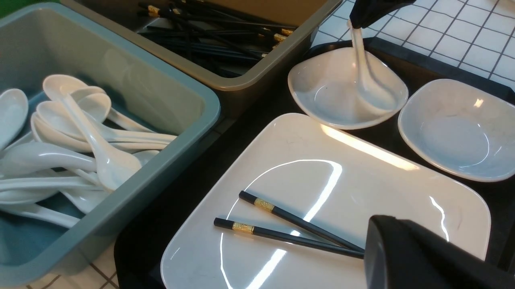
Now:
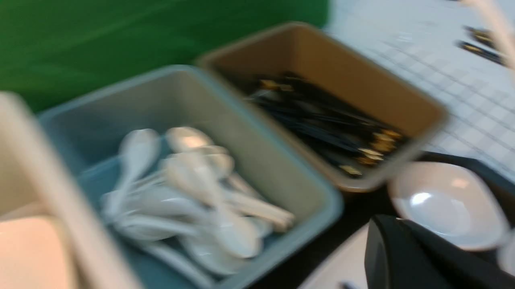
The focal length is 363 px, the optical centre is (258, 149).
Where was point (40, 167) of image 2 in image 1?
out of view
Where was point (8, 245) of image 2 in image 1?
out of view
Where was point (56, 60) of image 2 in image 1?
out of view
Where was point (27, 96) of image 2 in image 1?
out of view
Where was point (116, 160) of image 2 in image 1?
out of view
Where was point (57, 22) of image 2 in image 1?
out of view
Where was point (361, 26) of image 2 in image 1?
out of view
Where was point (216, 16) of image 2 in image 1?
out of view
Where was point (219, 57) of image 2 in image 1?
out of view
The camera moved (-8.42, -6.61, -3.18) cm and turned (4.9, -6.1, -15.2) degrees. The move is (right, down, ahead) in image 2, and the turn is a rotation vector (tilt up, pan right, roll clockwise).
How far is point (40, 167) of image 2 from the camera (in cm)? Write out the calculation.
Match in image 1: out of view, so can't triangulate
Depth ≈ 30.4 cm
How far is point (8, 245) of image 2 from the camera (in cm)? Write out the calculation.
Match in image 1: out of view, so can't triangulate
Depth ≈ 36.0 cm
